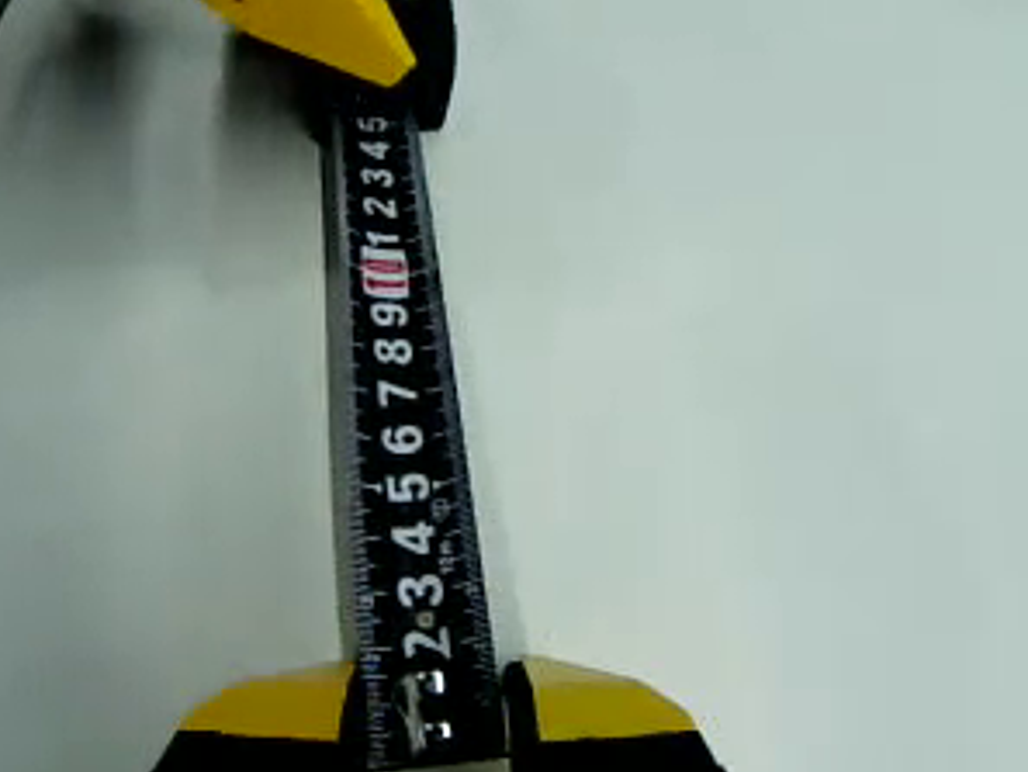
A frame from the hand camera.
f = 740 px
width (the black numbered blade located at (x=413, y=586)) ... 2.3 centimeters
